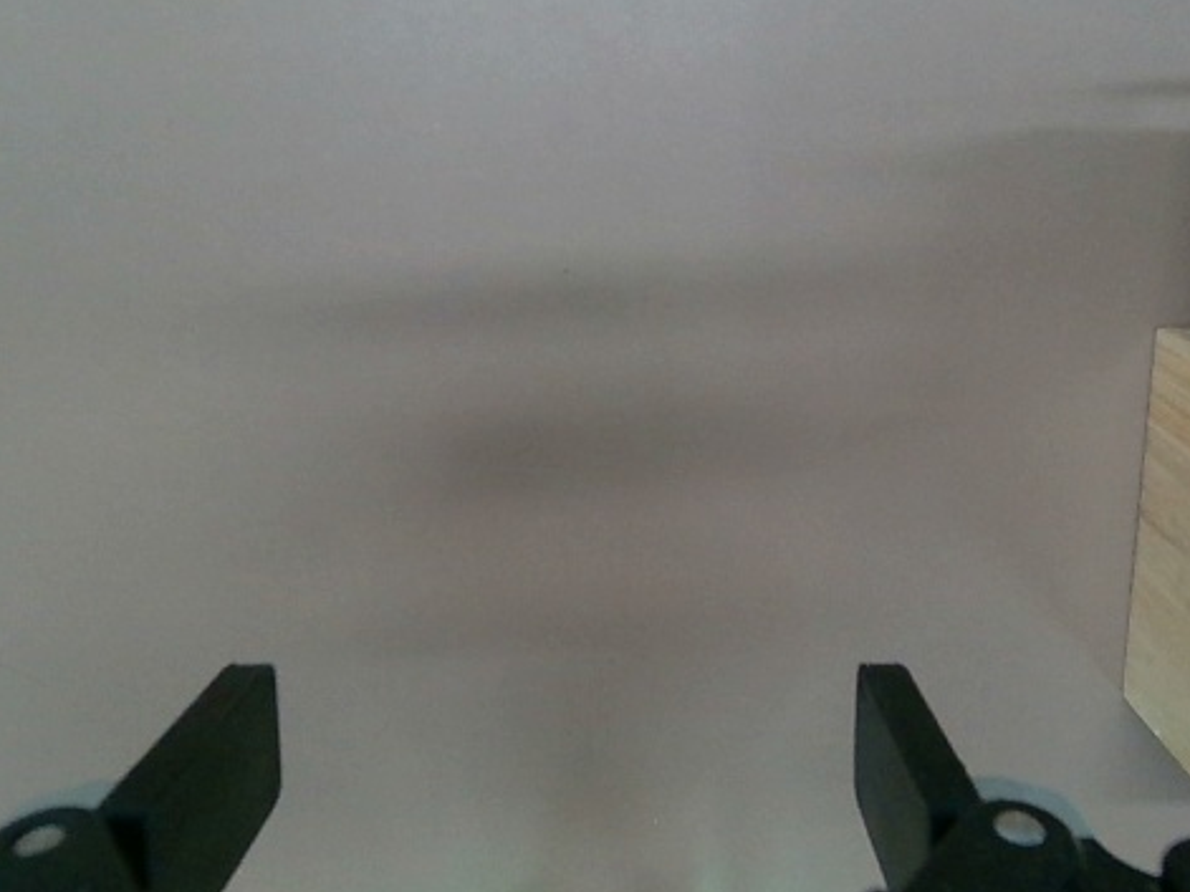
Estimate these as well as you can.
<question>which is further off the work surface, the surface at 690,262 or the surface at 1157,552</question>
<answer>The surface at 1157,552.</answer>
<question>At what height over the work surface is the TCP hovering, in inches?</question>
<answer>16.2 in.</answer>
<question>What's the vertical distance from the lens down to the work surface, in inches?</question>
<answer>21.8 in.</answer>
